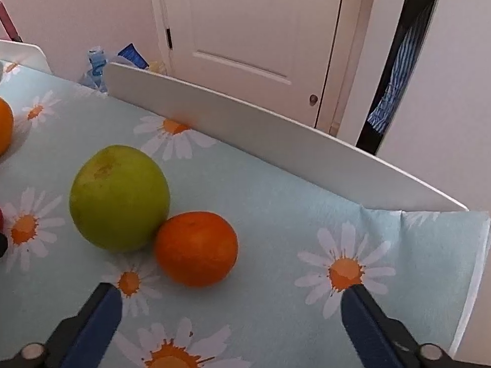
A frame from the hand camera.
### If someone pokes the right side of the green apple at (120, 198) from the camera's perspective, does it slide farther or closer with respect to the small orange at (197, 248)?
farther

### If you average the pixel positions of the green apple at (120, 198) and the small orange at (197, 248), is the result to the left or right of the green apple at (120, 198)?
right

